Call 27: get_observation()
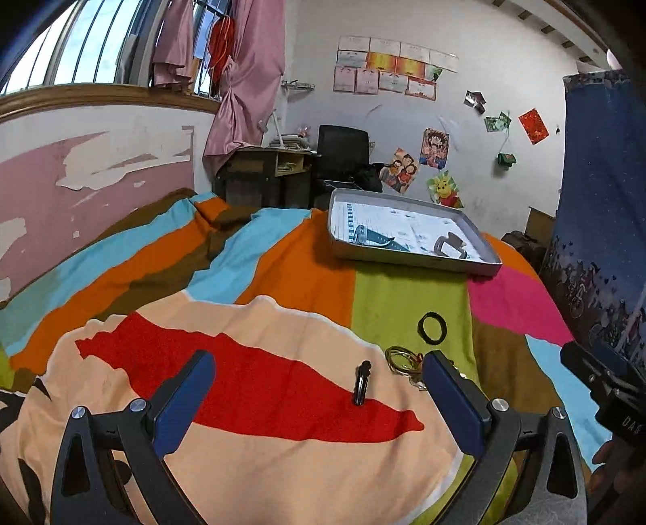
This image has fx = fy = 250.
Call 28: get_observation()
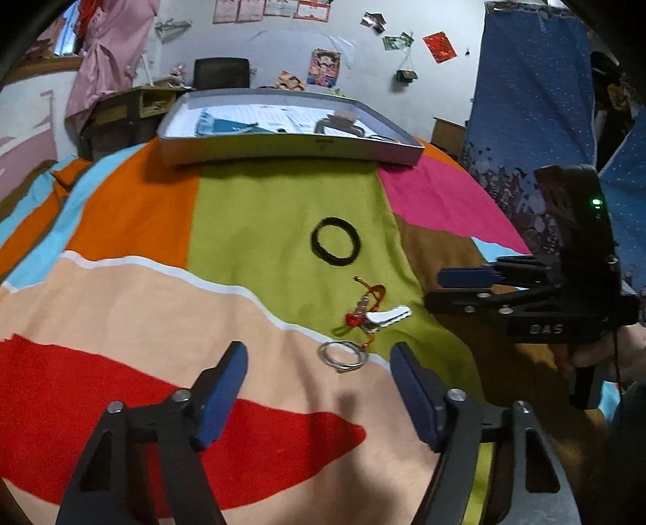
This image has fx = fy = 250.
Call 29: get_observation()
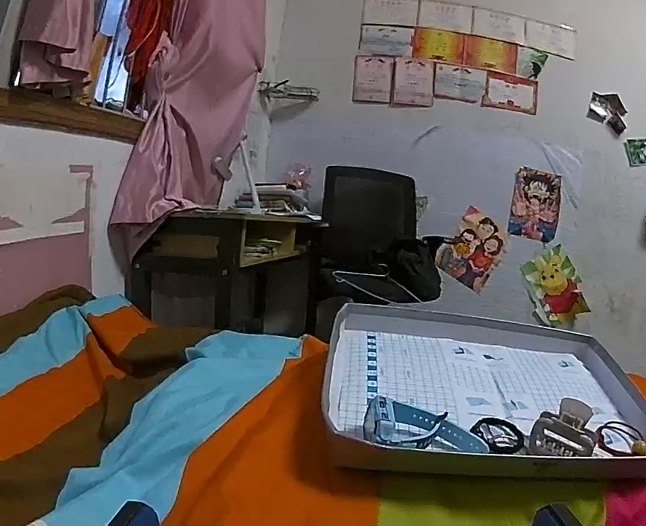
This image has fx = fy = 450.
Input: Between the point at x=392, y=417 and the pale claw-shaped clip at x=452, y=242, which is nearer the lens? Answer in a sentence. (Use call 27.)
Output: The point at x=392, y=417 is in front.
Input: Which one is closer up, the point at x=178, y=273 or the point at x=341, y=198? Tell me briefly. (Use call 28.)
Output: Closer: the point at x=178, y=273
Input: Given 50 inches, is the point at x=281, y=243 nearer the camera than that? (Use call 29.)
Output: No
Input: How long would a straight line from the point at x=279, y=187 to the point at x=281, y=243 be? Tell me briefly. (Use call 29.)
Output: roughly 16.8 inches
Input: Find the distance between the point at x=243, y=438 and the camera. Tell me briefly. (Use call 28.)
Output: About 3.9 inches.
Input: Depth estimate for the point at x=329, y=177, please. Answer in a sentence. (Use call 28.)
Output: Its depth is about 10.8 inches.
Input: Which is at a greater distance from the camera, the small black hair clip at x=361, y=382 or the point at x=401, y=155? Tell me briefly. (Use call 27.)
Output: The point at x=401, y=155, I'd say.
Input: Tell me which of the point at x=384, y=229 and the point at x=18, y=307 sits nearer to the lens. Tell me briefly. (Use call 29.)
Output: Should be the point at x=18, y=307.
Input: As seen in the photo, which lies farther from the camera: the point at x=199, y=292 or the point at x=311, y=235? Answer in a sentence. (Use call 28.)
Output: The point at x=311, y=235 is deeper.
